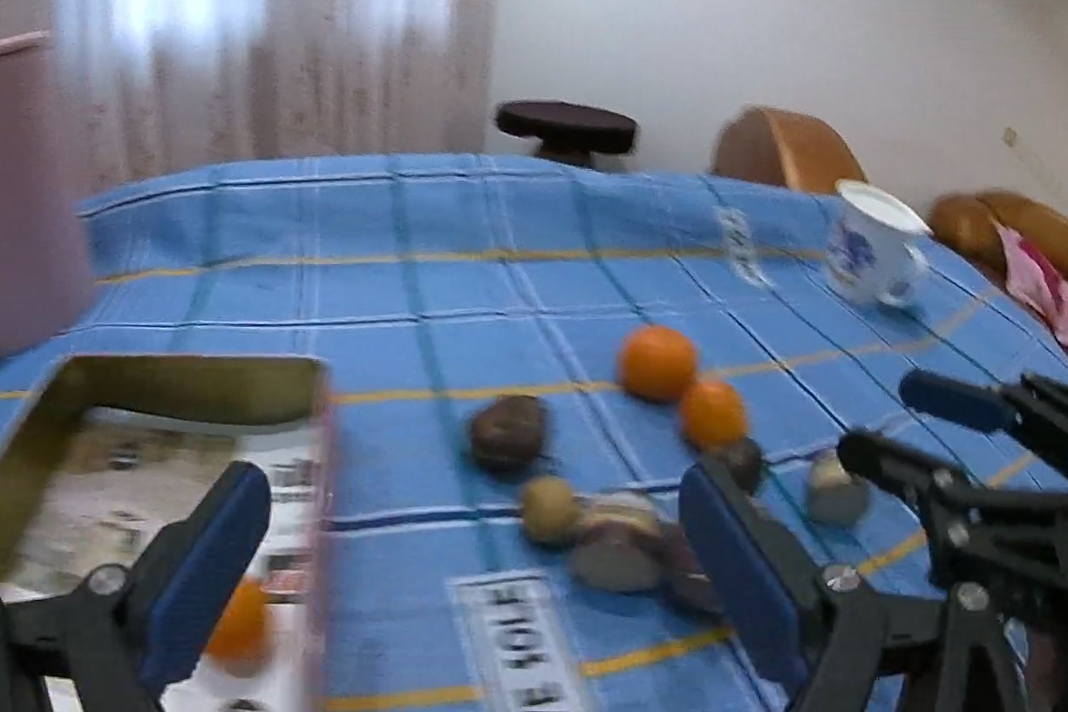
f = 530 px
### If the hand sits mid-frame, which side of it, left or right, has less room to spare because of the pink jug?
Left.

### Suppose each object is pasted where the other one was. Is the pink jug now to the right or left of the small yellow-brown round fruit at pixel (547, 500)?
Right.

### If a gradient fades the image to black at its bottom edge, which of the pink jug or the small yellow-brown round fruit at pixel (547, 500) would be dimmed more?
The small yellow-brown round fruit.

